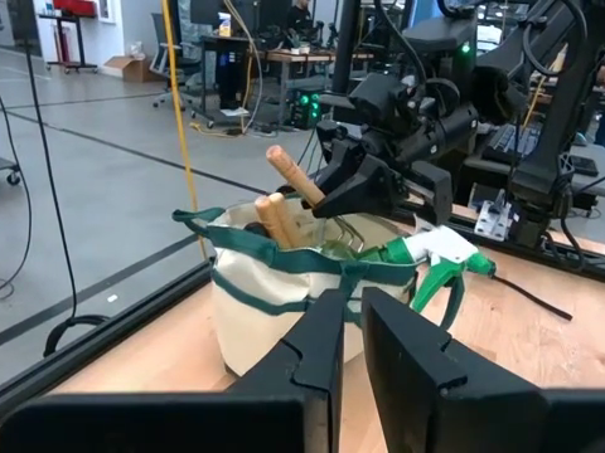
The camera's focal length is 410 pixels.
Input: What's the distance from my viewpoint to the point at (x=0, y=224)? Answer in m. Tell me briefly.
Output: About 2.22 m from the camera.
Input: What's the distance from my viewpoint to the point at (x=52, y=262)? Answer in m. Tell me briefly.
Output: About 1.95 m from the camera.
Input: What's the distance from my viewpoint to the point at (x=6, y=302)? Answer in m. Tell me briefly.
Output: About 1.68 m from the camera.
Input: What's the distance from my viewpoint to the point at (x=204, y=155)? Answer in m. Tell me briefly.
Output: About 3.63 m from the camera.
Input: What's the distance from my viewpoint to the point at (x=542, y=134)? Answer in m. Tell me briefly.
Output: About 0.62 m from the camera.
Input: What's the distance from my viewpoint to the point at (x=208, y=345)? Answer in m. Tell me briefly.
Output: About 0.42 m from the camera.
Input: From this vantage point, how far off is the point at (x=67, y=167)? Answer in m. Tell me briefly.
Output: 3.02 m from the camera.
